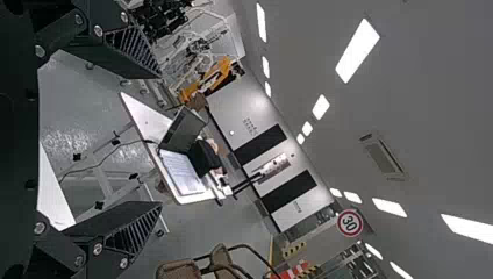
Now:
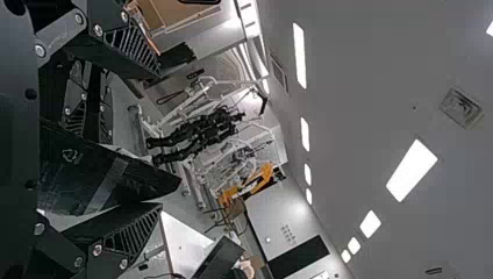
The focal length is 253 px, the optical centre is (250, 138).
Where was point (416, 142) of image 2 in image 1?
[363, 21]
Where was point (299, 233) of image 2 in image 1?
[260, 123]
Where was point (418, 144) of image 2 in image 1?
[364, 24]
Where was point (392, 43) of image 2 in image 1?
out of view
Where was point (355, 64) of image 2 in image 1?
out of view
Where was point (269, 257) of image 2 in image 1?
[233, 147]
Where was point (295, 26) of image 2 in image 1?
out of view
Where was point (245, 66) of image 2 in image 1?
out of view
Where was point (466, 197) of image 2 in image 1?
[398, 71]
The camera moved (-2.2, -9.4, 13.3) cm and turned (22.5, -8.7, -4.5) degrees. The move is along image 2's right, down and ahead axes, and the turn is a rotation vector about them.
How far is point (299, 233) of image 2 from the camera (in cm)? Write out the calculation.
Match in image 1: (260, 123)
Lens distortion: small
With the camera's turn undone = (260, 123) rotated by (-22.5, 8.7, 4.5) degrees = (298, 229)
Disparity in y = 229 - 233 = -4 px, too small to triangulate
Depth by eye ≈ 822.5 cm
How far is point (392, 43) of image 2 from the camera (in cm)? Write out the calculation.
Match in image 1: out of view, so can't triangulate
Depth by eye ≈ 230.2 cm
